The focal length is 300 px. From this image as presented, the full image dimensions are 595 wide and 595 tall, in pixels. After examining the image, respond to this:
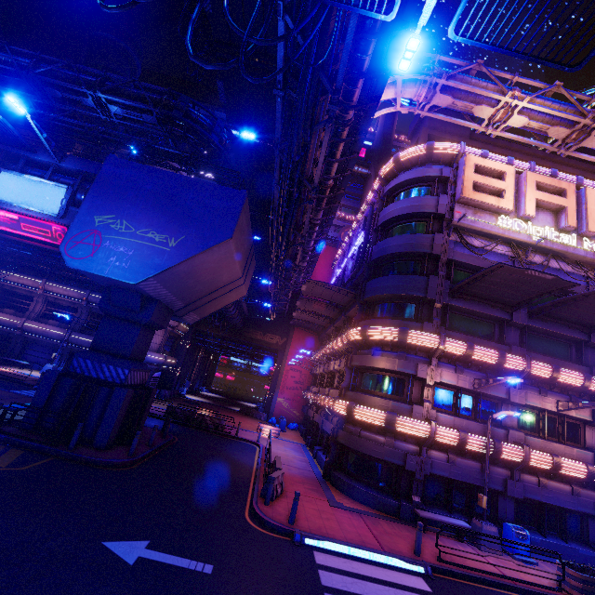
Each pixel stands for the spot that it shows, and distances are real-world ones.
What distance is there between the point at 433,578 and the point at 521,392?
11234 mm

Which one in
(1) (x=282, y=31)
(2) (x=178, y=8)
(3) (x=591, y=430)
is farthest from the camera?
(2) (x=178, y=8)

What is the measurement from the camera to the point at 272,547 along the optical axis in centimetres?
957

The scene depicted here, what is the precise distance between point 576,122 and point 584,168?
852 centimetres

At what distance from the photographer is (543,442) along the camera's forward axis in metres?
16.3

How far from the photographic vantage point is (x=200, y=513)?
10508 millimetres

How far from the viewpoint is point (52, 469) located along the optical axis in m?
10.9

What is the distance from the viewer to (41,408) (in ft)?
42.3

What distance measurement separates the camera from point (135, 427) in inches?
618

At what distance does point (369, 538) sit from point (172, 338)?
34574mm

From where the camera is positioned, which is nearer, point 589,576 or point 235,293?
point 589,576

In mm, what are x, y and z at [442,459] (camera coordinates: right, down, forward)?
(7570, 8495, 15578)

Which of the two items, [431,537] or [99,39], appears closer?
[431,537]

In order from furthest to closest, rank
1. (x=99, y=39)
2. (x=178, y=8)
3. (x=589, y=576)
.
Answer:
(x=178, y=8) > (x=99, y=39) > (x=589, y=576)

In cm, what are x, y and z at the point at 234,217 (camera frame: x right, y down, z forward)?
(-313, -401, 1484)

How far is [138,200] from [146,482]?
12597mm

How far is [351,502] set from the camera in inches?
599

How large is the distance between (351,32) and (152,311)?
14689 millimetres

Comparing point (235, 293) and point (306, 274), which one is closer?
point (235, 293)

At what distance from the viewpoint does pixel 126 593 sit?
20.7 feet

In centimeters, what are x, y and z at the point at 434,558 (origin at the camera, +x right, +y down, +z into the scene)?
(521, 991, 1130)

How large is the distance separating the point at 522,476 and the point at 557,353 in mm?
7892

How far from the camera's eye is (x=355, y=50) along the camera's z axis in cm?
1175
